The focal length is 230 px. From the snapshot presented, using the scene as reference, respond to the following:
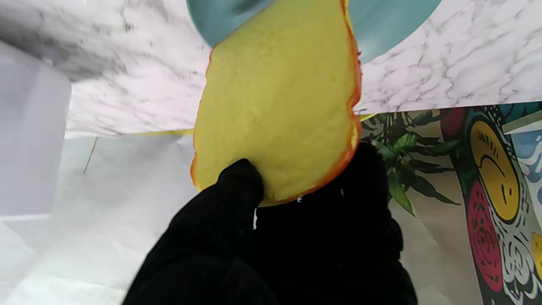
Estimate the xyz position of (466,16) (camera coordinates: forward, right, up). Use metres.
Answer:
(0.203, 0.179, 0.130)

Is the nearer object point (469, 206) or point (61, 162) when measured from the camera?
point (469, 206)

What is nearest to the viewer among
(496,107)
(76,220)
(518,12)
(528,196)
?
(518,12)

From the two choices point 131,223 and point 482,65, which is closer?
point 482,65

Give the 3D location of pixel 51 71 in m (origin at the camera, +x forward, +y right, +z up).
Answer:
(0.233, -0.219, 0.092)

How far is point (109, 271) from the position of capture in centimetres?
73.2

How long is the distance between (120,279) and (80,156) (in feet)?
1.385

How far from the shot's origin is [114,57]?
24.8cm

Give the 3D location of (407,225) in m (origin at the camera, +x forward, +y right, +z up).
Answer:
(0.606, 0.371, -0.167)

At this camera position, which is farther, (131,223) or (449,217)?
(131,223)

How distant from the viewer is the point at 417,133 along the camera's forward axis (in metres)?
0.688

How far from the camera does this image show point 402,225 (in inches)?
23.86

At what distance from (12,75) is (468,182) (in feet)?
2.885

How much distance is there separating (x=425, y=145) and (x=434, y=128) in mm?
62

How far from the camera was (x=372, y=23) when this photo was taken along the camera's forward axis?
7.61 inches

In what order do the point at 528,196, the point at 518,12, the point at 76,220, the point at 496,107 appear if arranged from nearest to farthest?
the point at 518,12 → the point at 528,196 → the point at 496,107 → the point at 76,220

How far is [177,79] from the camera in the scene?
0.977 ft

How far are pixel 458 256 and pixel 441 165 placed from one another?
0.236 metres

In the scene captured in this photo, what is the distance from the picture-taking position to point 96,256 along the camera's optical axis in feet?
2.379

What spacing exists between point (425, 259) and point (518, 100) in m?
0.398

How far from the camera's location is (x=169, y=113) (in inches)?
16.04

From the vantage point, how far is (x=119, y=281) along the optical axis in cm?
73.7

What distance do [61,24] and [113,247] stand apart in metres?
0.734
